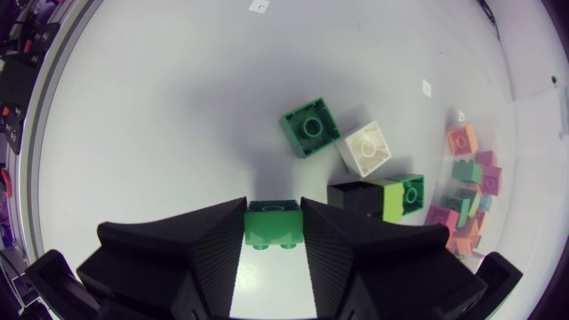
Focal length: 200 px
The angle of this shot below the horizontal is 80 deg.
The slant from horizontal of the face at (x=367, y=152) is 3 deg.
